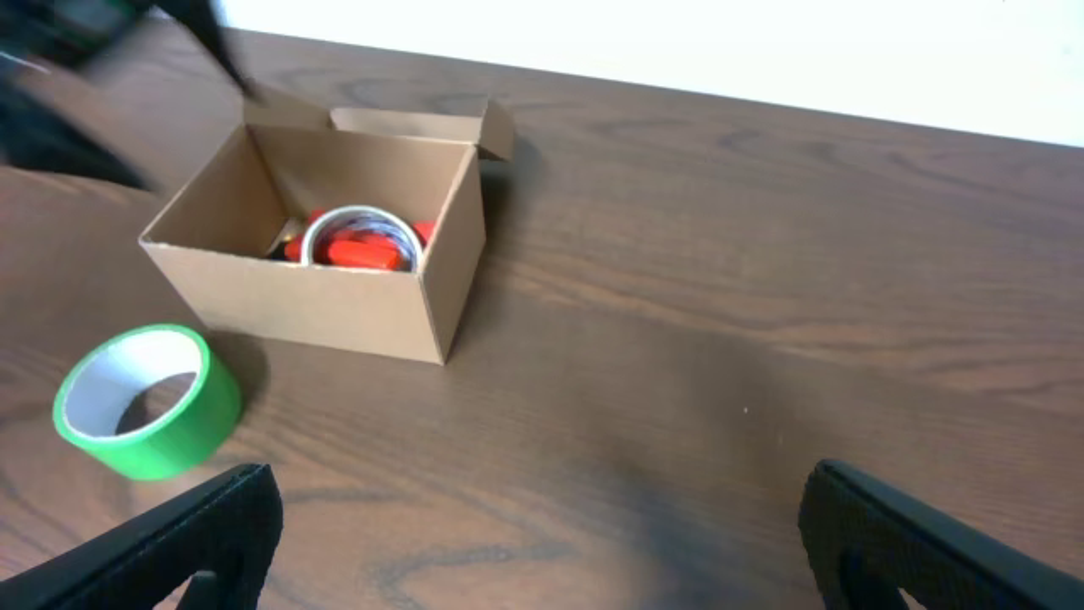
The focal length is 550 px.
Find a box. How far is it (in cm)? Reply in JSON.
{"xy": [310, 158], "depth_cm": 44.7}
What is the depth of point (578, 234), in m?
0.49
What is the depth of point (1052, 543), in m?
0.32
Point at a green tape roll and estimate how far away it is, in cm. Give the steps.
Position in the image: (156, 353)
Endpoints: (101, 346), (192, 466)
Size in pixels = sqrt((192 - 101)**2 + (466 - 346)**2) = 151 px
Physical size ~ 9.9 cm
Depth = focal length * physical size / size in pixels = 550 * 9.9 / 151 = 36.1 cm
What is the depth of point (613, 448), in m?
0.36
